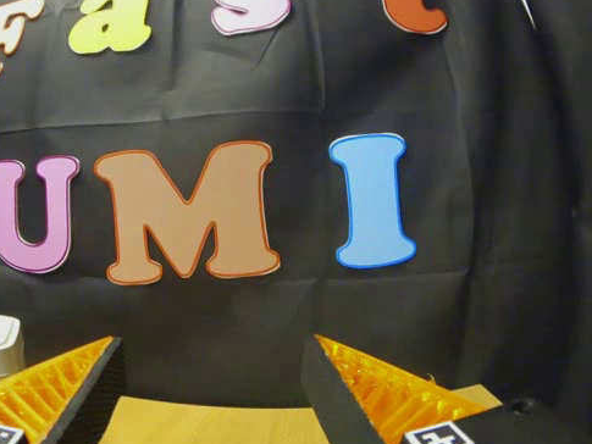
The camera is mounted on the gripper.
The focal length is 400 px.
range to point (547, 218) = 27.1 inches
estimated depth of point (336, 54) = 27.3 inches
point (43, 199) distance to camera = 26.3 inches
depth reading for point (435, 29) = 28.3 inches
point (182, 87) depth from viewpoint = 26.9 inches
